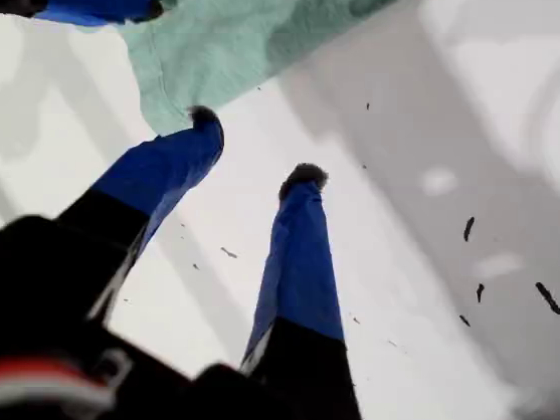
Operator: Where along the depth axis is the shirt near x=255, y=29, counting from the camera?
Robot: 205 millimetres.
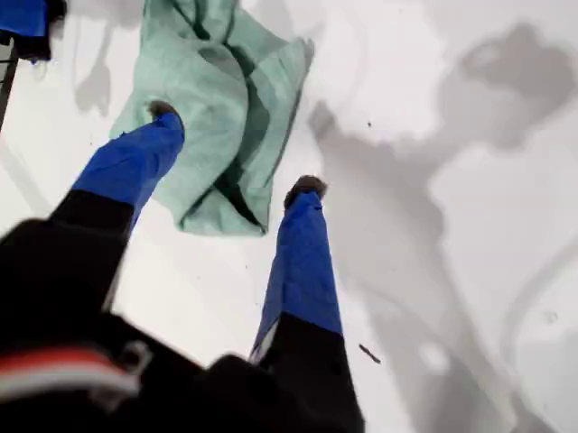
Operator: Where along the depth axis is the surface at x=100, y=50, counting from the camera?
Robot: 411 millimetres.
